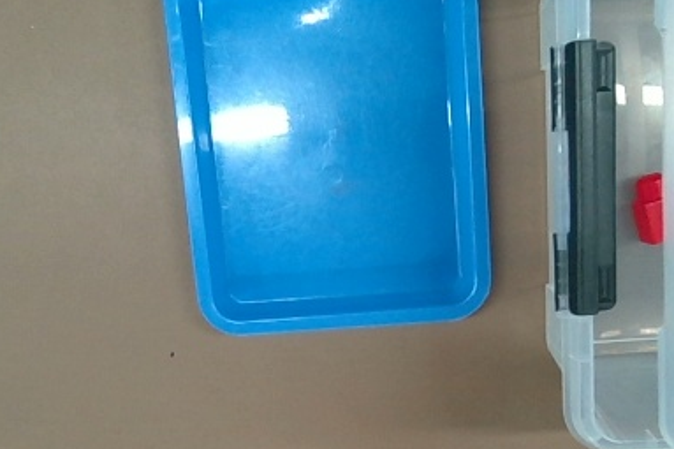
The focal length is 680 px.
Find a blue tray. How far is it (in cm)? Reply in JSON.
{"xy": [326, 55], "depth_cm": 60.5}
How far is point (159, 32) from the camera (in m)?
0.61
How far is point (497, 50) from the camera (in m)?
0.60
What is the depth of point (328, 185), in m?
0.63
